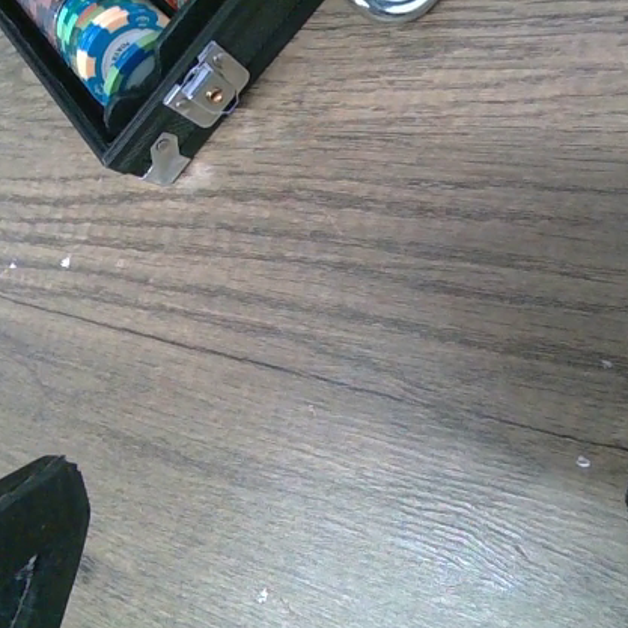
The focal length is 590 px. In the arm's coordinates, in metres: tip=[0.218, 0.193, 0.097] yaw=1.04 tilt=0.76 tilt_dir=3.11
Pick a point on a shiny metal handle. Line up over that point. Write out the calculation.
Shiny metal handle: at (387, 8)
Going straight down, the gripper lands at: (475, 454)
Offset right in the image ≈ -0.018 m
Offset up in the image ≈ 0.140 m
Image right, in the arm's axes = (cos(yaw), sin(yaw)) = (cos(1.04), sin(1.04)) = (0.506, 0.862)
Image up, in the arm's axes = (-sin(yaw), cos(yaw)) = (-0.862, 0.506)
Move = offset right × image right + offset up × image up = -0.018 × (0.506, 0.862) + 0.140 × (-0.862, 0.506) = (-0.130, 0.055) m
Goal = tip + move = (0.218, 0.193) + (-0.130, 0.055) = (0.088, 0.248) m
Distance to move = √((-0.130)² + 0.055²) = 0.141 m
Lined up already (within 0.02 m)? 0.141 ≥ 0.02, so no
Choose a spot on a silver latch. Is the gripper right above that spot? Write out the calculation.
Silver latch: at (207, 95)
Going straight down, the gripper lands at: (475, 454)
Offset right in the image ≈ -0.082 m
Offset up in the image ≈ 0.119 m
Image right, in the arm's axes = (cos(yaw), sin(yaw)) = (cos(1.04), sin(1.04)) = (0.506, 0.862)
Image up, in the arm's axes = (-sin(yaw), cos(yaw)) = (-0.862, 0.506)
Move = offset right × image right + offset up × image up = -0.082 × (0.506, 0.862) + 0.119 × (-0.862, 0.506) = (-0.144, -0.010) m
Goal = tip + move = (0.218, 0.193) + (-0.144, -0.010) = (0.074, 0.183) m
Distance to move = √((-0.144)² + (-0.010)²) = 0.144 m
Lined up (within 0.02 m)? 0.144 ≥ 0.02, so no
